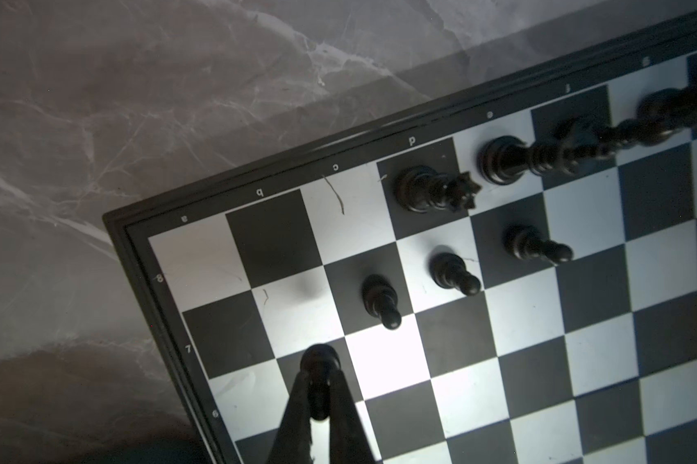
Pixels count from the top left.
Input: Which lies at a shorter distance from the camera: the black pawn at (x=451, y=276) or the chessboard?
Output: The black pawn
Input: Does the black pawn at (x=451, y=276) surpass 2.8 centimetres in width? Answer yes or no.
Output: No
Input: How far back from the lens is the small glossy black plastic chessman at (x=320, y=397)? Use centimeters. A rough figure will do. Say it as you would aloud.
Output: Nine centimetres
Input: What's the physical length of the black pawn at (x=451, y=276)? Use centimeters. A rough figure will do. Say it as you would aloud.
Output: Two centimetres
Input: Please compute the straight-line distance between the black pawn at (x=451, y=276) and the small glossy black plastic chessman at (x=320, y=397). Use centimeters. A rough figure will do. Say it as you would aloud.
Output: Seven centimetres
